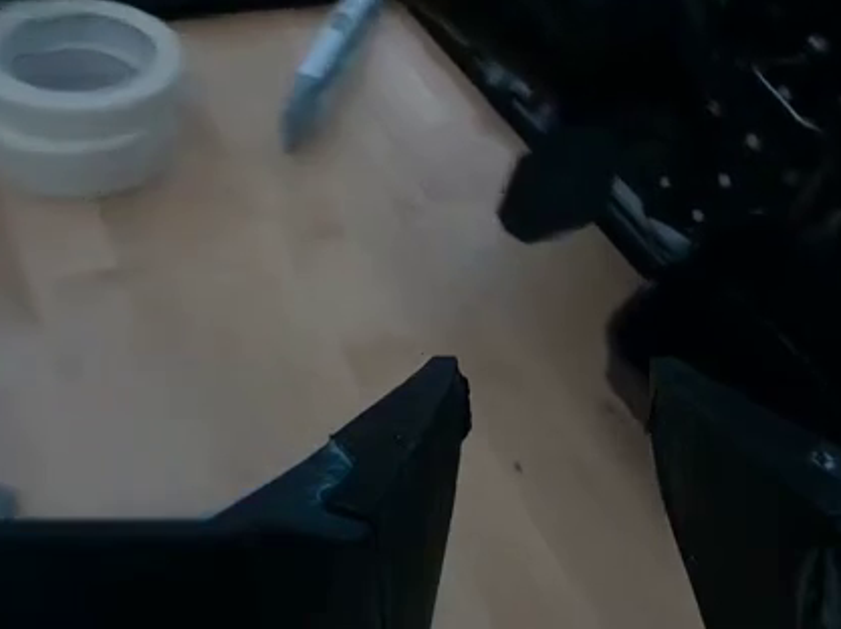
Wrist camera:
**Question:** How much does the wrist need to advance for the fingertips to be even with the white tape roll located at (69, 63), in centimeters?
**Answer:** approximately 32.7 centimeters

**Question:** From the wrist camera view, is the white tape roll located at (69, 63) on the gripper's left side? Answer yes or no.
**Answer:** yes

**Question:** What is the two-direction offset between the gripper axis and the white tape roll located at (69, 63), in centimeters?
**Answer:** left 27.7 centimeters / up 3.4 centimeters

